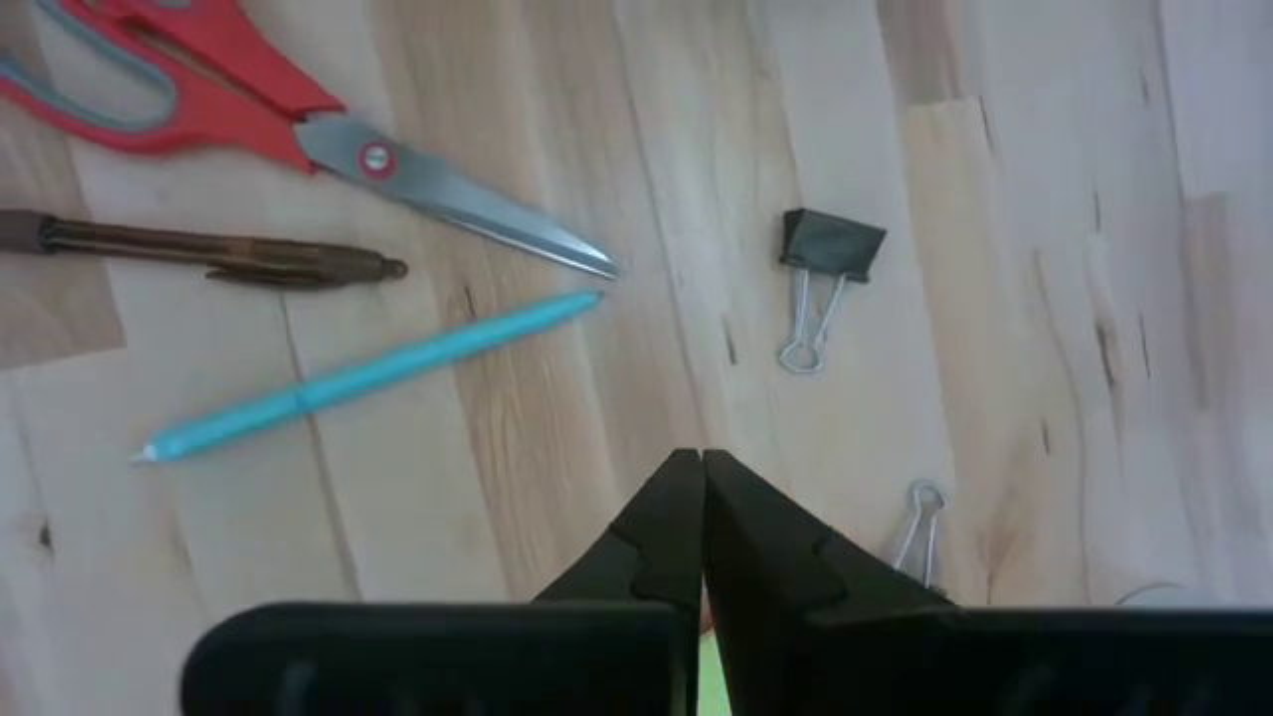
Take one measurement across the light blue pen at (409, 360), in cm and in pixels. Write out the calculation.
Actual span ~ 14.3 cm
Edges: (140, 455), (600, 293)
Apparent span = sqrt((600 - 140)**2 + (455 - 293)**2) = 488 px
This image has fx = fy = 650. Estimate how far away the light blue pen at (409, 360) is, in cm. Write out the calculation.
Distance from the camera = focal length * actual span / apparent span = 650 * 14.3 / 488 = 19.0 cm
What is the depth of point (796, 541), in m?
0.071
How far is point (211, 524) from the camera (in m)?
0.194
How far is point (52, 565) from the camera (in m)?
0.185
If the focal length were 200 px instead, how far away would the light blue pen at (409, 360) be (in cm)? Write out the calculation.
Distance from the camera = focal length * actual span / apparent span = 200 * 14.3 / 488 = 5.9 cm
